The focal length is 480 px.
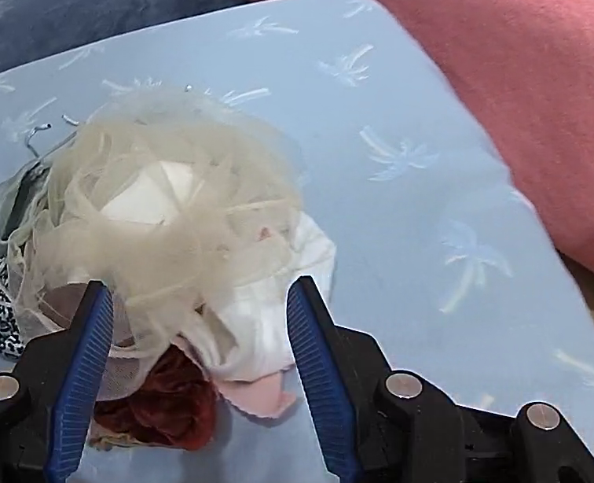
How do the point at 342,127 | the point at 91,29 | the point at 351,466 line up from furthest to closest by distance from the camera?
the point at 91,29 → the point at 342,127 → the point at 351,466

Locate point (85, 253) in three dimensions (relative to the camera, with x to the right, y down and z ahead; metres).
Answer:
(-0.084, 0.006, 0.182)

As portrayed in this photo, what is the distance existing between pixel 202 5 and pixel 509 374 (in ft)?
2.138

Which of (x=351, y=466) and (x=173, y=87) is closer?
(x=351, y=466)

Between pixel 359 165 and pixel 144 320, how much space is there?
6.55 inches

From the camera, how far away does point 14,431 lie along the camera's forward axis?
0.221 ft

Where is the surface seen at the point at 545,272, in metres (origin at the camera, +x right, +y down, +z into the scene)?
(0.133, 0.020, 0.234)

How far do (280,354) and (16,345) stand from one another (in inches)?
5.24

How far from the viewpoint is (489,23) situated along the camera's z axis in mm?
357

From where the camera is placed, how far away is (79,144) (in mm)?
240

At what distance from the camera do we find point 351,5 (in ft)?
1.259

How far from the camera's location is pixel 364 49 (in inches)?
13.53

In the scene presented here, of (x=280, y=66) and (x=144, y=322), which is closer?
(x=144, y=322)

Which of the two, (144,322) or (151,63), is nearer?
(144,322)

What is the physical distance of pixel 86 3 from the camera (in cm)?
53.5

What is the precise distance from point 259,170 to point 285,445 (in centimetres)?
12.3

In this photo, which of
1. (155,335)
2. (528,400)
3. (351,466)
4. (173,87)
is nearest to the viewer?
(351,466)

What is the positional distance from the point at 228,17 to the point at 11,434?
1.285 ft

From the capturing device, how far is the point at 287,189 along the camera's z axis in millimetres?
225

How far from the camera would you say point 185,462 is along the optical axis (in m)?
0.194

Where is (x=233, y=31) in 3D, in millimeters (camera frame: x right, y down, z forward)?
(-48, -172, 372)

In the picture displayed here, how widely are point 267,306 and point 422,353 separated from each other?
0.253 feet

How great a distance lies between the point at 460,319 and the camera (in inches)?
8.84
